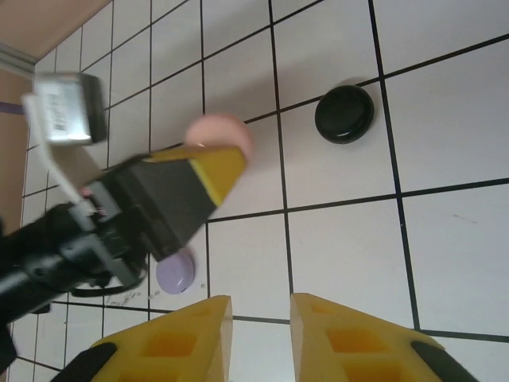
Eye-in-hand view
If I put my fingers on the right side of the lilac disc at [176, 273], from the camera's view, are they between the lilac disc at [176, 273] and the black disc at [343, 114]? yes
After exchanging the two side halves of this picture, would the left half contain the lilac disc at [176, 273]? no
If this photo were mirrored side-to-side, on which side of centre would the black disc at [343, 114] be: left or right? left
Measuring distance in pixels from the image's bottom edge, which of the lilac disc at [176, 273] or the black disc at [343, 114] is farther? the black disc
